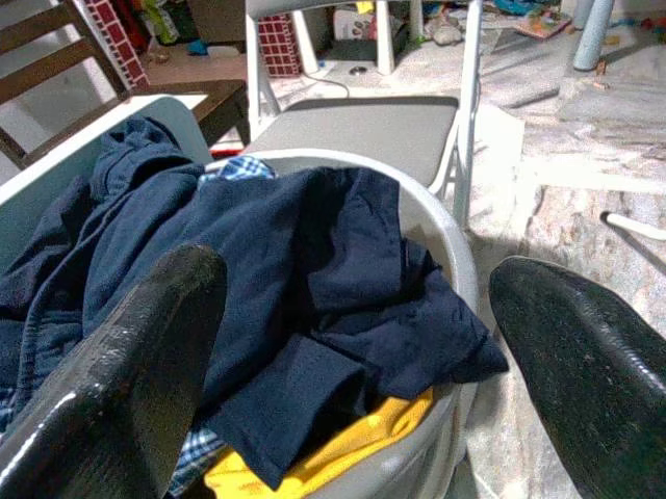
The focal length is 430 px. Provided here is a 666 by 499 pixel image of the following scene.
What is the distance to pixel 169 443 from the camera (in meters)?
0.073

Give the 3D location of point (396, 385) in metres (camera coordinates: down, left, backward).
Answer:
(0.058, -0.025, -0.180)

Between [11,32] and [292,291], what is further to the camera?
[11,32]

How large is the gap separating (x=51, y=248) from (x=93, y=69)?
1052 millimetres

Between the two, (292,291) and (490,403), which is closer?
(292,291)

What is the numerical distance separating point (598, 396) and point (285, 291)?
0.139 meters

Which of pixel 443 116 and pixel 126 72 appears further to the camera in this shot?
pixel 126 72

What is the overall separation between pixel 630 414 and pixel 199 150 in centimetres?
47.7

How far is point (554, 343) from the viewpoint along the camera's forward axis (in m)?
0.078

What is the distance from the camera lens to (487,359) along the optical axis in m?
0.188

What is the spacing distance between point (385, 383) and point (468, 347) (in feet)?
0.132

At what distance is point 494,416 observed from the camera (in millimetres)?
759

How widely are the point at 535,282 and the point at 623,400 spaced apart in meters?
0.028

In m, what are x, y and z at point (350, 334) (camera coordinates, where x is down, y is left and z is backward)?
(0.038, -0.006, -0.193)

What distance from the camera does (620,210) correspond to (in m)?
1.036

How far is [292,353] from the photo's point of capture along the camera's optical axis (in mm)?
187

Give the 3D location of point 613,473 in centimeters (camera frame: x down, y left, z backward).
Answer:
(3.5, -4.3, -6.5)

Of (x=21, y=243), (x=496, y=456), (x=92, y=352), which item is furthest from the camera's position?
(x=496, y=456)

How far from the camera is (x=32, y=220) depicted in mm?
330

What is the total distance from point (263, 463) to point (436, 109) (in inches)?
28.49

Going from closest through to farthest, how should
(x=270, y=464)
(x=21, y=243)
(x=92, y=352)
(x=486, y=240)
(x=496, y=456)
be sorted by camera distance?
(x=92, y=352), (x=270, y=464), (x=21, y=243), (x=496, y=456), (x=486, y=240)

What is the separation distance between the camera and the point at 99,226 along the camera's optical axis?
0.298 m

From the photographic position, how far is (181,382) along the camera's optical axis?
0.251ft
